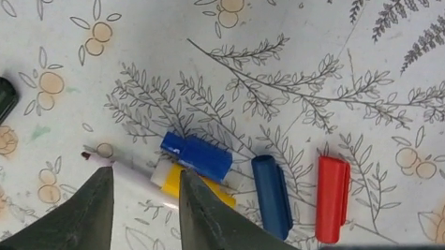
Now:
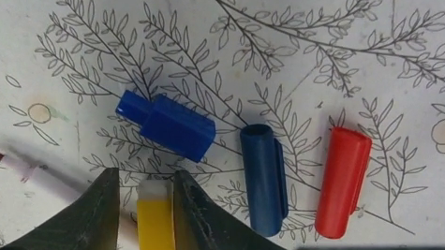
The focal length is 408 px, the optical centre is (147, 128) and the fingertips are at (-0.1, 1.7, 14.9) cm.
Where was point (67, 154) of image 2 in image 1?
[124, 182]
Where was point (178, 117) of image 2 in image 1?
[205, 150]
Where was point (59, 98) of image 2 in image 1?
[119, 139]
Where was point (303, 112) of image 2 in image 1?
[297, 145]
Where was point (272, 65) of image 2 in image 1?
[271, 111]
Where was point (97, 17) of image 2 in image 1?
[148, 81]
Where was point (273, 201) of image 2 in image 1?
[279, 215]
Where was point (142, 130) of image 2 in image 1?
[179, 161]
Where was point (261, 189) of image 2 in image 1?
[270, 205]
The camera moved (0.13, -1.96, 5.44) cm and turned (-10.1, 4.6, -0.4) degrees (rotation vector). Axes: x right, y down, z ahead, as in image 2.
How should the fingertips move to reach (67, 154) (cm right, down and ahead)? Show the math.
In image 1: (124, 182)
Lens distortion: small
With the camera's turn undone = (124, 182) rotated by (10.1, -4.6, 0.4) degrees = (91, 110)
Parallax in y = 110 - 154 = -44 px
Pixels from centre = 110 - 128 = -18 px
Depth = (focal length * move down - pixels from centre * move ahead) / parallax = (408 * (-1.96) - (-18) * 5.44) / (-44) = (-799.68 - (-97.92)) / (-44) = -701.76 / (-44) = 15.9 cm
Right of the camera = (x - centre x) * depth / focal length = (67 - 147) * 15.9 / 408 = -3.1 cm
Down from the camera = (y - centre y) * depth / focal length = (154 - 128) * 15.9 / 408 = 1.0 cm
From the fingertips = (right, down, depth) - fingertips = (-3.1, 1.0, 15.9) - (-0.1, 1.7, 14.9) = (-3.0, -0.7, 1.0) cm
Between the fingers? maybe
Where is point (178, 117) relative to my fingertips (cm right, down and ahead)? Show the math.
In image 1: (205, 150)
Lens distortion: small
With the camera's turn undone = (205, 150) rotated by (10.1, -4.6, 0.4) degrees = (172, 78)
Parallax in y = 78 - 117 = -39 px
Pixels from centre = 78 - 128 = -50 px
Depth = (focal length * move down - pixels from centre * move ahead) / parallax = (408 * (-1.96) - (-50) * 5.44) / (-39) = (-799.68 - (-272)) / (-39) = -527.68 / (-39) = 13.5 cm
Right of the camera = (x - centre x) * depth / focal length = (178 - 147) * 13.5 / 408 = 1.0 cm
Down from the camera = (y - centre y) * depth / focal length = (117 - 128) * 13.5 / 408 = -0.4 cm
From the fingertips = (right, down, depth) - fingertips = (1.0, -0.4, 13.5) - (-0.1, 1.7, 14.9) = (1.1, -2.1, -1.4) cm
Between the fingers? no
